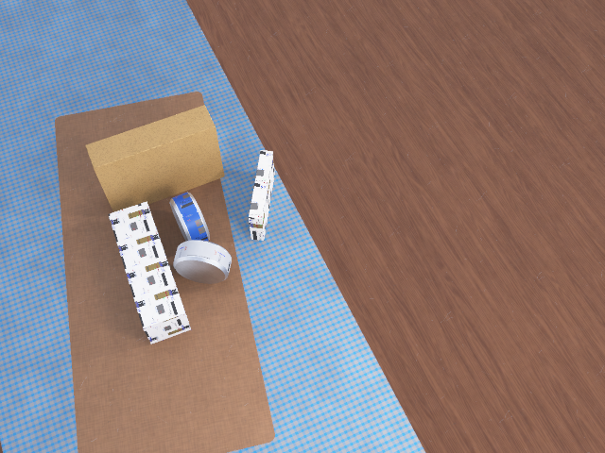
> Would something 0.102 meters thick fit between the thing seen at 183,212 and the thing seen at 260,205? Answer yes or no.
no
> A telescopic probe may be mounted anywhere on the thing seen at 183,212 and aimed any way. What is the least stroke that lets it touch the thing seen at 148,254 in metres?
0.033
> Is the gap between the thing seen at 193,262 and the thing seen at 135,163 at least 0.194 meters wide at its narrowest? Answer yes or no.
no
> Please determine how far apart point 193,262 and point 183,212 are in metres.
0.083
